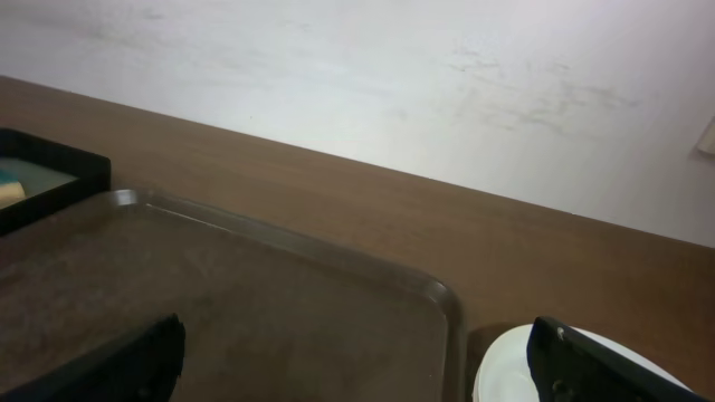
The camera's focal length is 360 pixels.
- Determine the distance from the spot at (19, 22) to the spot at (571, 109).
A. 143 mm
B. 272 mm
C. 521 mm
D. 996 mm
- D
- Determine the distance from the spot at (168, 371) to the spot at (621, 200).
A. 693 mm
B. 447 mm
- A
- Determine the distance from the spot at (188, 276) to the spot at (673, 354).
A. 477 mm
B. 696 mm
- A
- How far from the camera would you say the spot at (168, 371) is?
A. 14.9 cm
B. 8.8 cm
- B
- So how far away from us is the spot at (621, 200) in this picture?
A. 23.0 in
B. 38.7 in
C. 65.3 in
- A
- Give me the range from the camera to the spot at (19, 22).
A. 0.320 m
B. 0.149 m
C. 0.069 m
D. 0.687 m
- D
